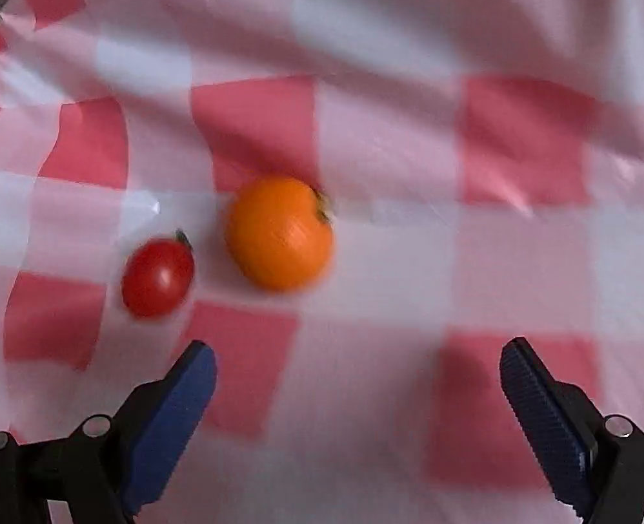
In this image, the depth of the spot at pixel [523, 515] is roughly 0.09 meters.
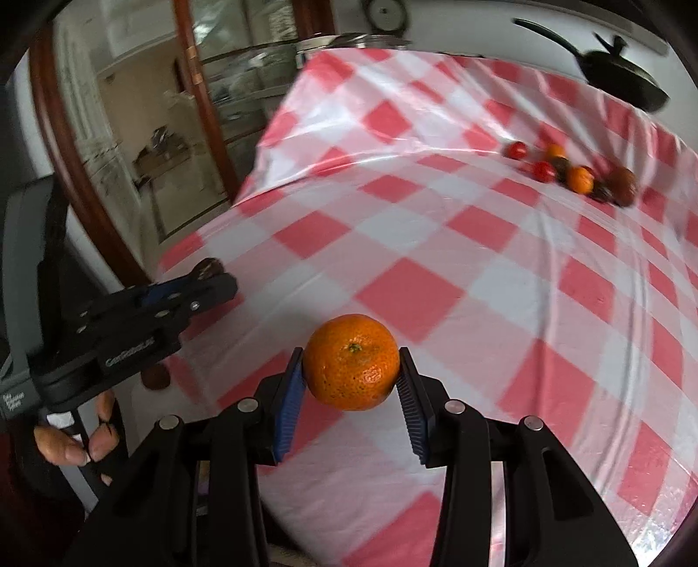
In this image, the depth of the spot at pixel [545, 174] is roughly 0.27 meters.
